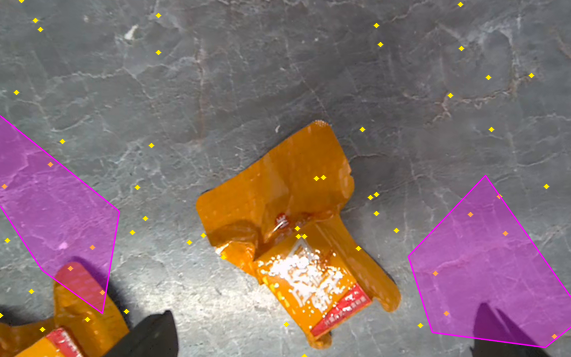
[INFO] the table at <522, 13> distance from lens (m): 0.13
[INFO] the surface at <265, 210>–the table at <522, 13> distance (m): 0.14
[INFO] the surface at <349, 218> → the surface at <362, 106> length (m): 0.05
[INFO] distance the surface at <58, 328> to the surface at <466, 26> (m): 0.21
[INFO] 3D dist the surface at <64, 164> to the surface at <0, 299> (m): 0.07
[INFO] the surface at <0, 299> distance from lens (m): 0.17
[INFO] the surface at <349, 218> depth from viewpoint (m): 0.15
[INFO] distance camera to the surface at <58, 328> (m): 0.15
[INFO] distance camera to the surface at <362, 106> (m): 0.14
